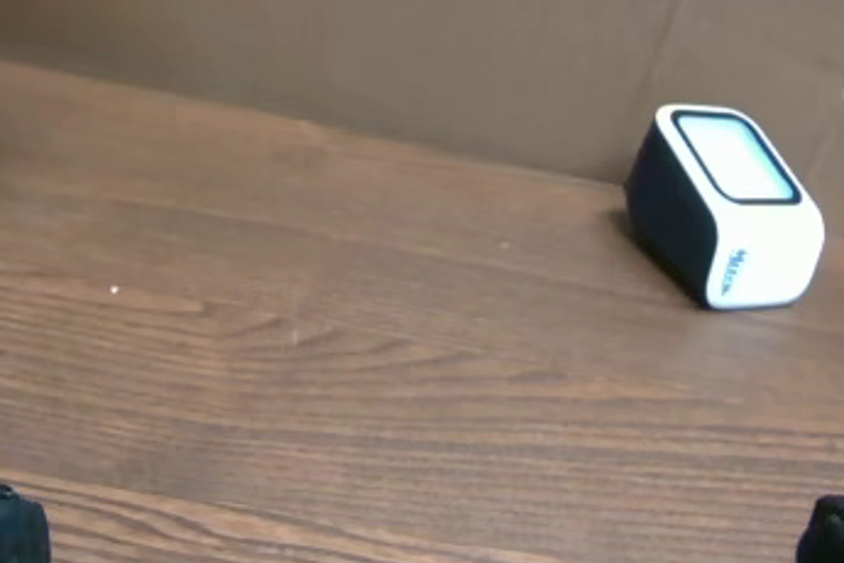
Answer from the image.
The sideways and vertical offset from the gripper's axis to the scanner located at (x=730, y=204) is 7 inches to the right and 4 inches down.
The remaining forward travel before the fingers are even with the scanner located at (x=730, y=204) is 15 inches.
